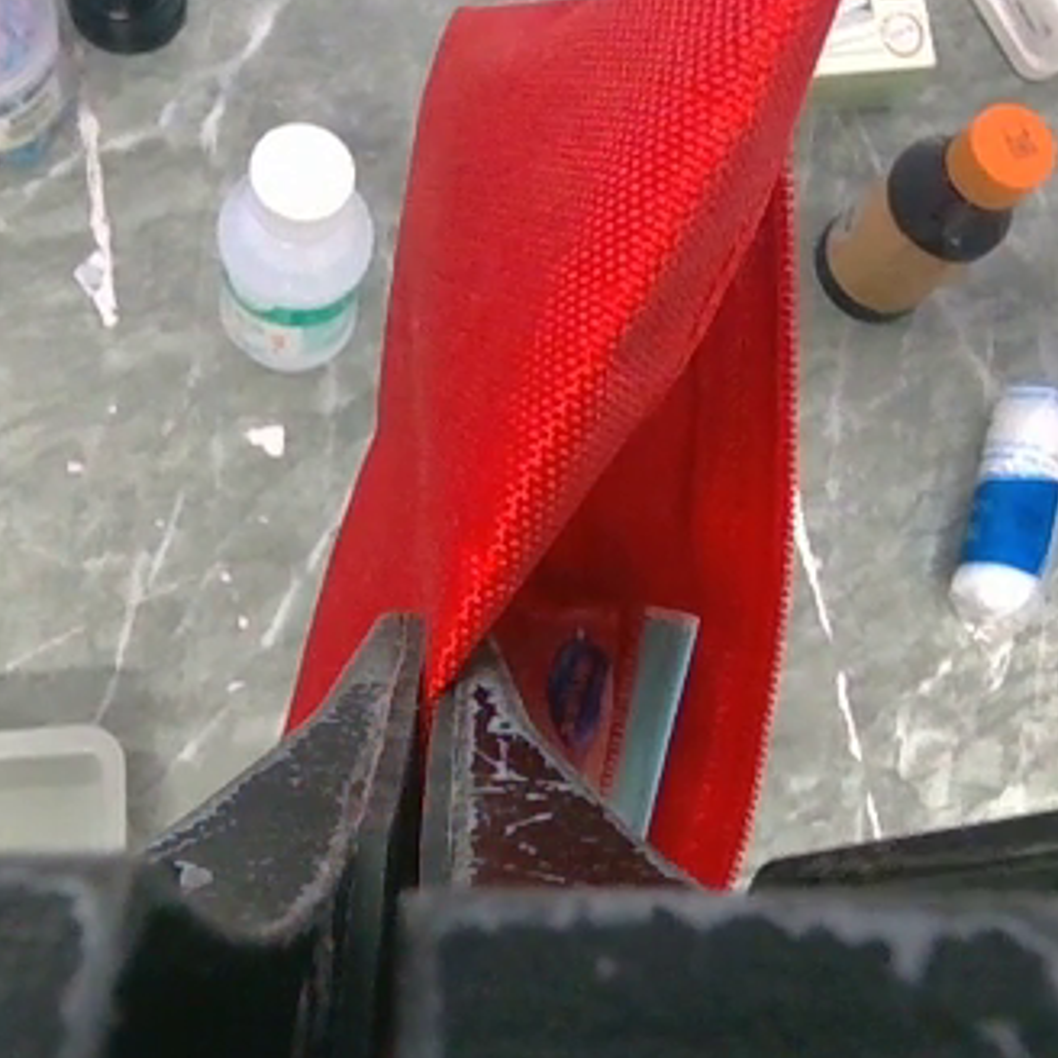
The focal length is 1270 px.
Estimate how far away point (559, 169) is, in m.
0.14
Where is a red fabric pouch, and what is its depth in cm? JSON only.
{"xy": [585, 411], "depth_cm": 12.3}
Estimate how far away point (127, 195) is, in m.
0.43
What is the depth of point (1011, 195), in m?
0.39
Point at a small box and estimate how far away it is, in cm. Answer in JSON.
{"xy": [878, 40], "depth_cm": 46.4}
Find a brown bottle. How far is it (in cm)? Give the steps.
Location: (937, 214)
Endpoints: (893, 165), (982, 254)
Apparent size = √((982 − 893)² + (254 − 165)²) = 126 px
Actual size ≈ 4.2 cm
Depth = focal length × actual size ÷ apparent size = 1270 × 4.2 ÷ 126 = 42.3 cm
